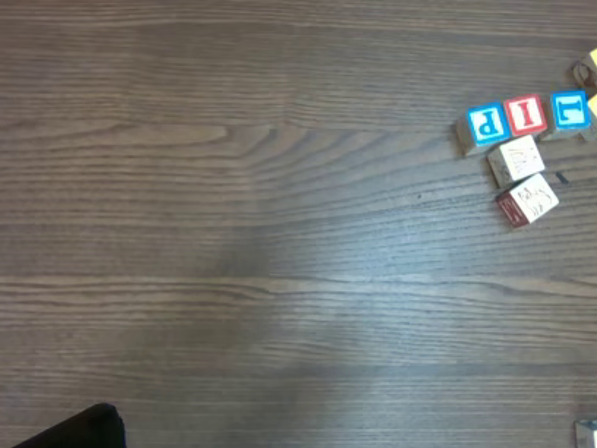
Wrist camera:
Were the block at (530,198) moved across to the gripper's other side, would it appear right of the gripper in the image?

no

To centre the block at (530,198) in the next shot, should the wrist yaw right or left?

right

